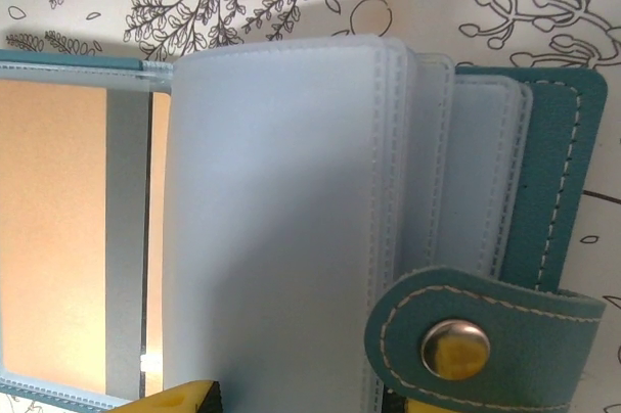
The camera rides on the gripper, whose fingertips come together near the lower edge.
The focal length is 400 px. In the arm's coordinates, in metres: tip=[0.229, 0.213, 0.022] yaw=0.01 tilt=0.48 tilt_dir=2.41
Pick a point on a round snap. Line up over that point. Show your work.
Round snap: at (455, 348)
Spot straight below the gripper: (301, 397)
Offset right in the image ~ 0.032 m
Offset up in the image ~ 0.021 m
Image right, in the arm's axes = (cos(yaw), sin(yaw)) = (cos(0.01), sin(0.01)) = (1.000, 0.010)
Image up, in the arm's axes = (-sin(yaw), cos(yaw)) = (-0.010, 1.000)
Move = offset right * image right + offset up * image up = 0.032 * (1.000, 0.010) + 0.021 * (-0.010, 1.000) = (0.032, 0.021) m
Goal = tip + move = (0.229, 0.213) + (0.032, 0.021) = (0.261, 0.234) m
Distance to move = sqrt(0.032**2 + 0.021**2) = 0.038 m
Lined up already (within 0.02 m)? 0.038 >= 0.02, so no
